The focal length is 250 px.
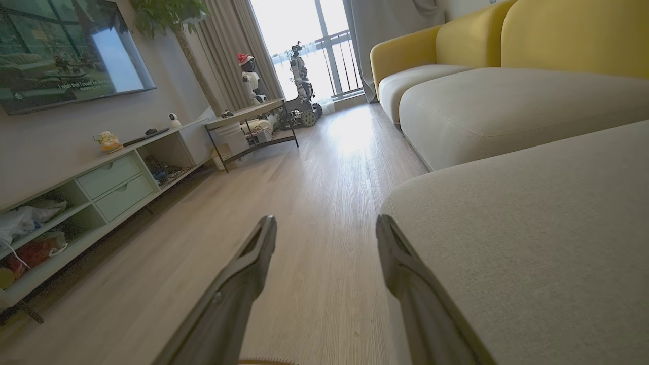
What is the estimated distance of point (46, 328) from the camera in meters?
1.00

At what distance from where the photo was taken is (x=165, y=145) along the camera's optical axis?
7.092 ft

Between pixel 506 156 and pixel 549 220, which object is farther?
pixel 506 156

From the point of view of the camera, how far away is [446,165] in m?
0.82

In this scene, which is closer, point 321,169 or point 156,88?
point 321,169

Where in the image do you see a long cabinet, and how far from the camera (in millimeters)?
[101,183], 1476 millimeters

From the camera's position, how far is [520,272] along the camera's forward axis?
245mm

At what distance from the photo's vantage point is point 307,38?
3.56 metres

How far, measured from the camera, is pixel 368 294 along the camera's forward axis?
2.316ft

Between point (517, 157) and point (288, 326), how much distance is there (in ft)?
2.20

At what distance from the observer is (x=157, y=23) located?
2.50 meters

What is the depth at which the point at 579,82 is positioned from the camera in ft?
2.33

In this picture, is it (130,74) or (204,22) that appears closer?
(130,74)

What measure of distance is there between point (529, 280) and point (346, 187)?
3.721 feet

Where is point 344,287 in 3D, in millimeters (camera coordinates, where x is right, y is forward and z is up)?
(61, 755, -315)

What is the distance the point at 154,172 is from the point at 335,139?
1532mm

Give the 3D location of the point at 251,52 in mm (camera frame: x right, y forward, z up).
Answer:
(-999, 3453, 1786)

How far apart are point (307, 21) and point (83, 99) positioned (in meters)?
2.83

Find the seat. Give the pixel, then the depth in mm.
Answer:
[532,232], 283 mm

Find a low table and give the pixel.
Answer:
[251,114]
